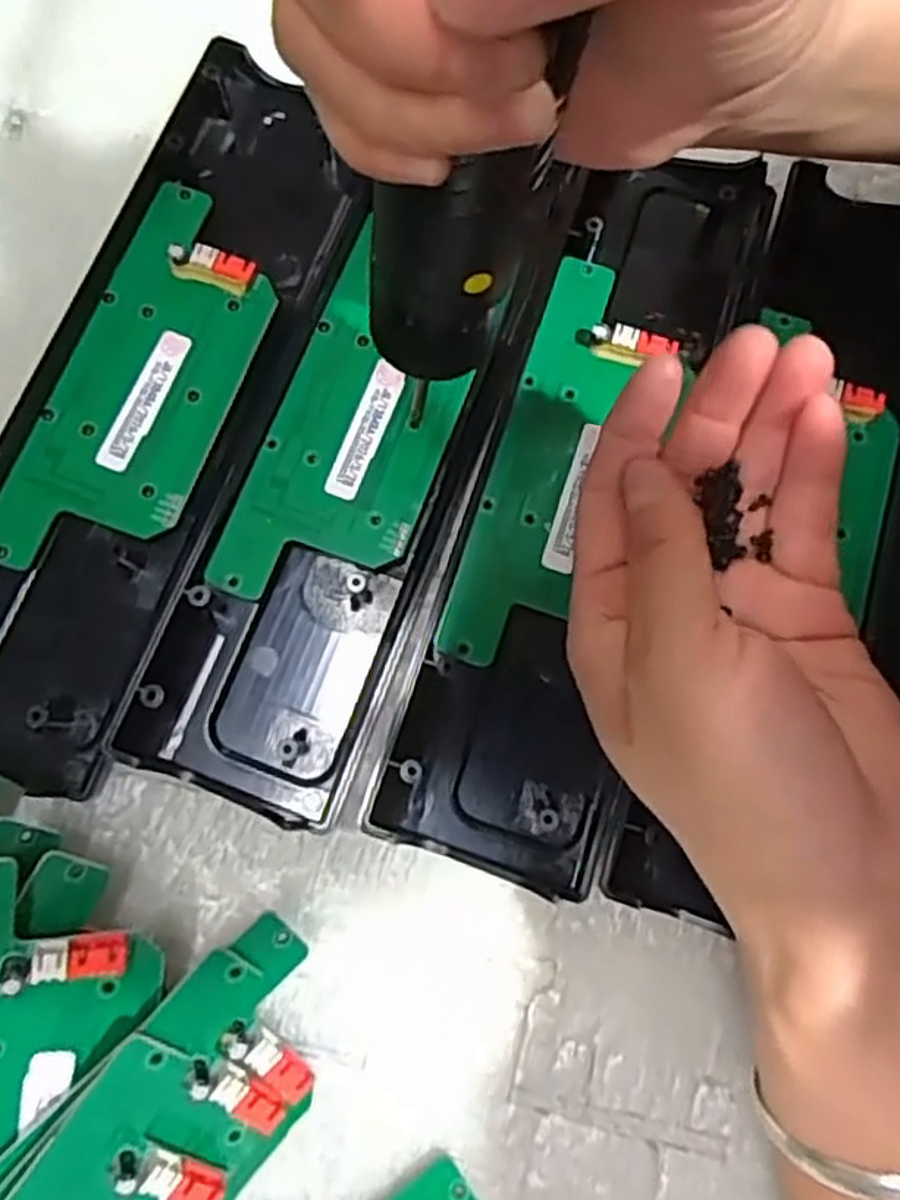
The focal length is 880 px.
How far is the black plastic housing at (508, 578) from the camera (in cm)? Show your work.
Opposite edges: (702, 161), (474, 868)
Physical span ≈ 24.0 cm
Apparent span = √((702 - 474)² + (868 - 161)²) = 743 px
Depth = focal length · physical span / apparent span = 880 · 24.0 / 743 = 28.4 cm
